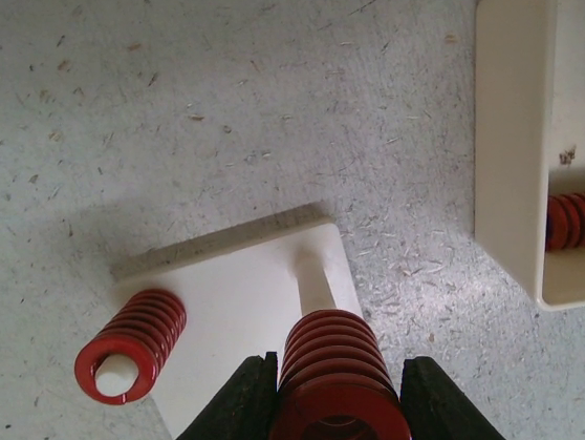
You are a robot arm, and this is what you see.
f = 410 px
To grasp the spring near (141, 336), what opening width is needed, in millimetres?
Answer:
29
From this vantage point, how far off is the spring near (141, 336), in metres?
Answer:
0.158
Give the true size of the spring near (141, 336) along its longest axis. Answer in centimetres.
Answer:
5.8
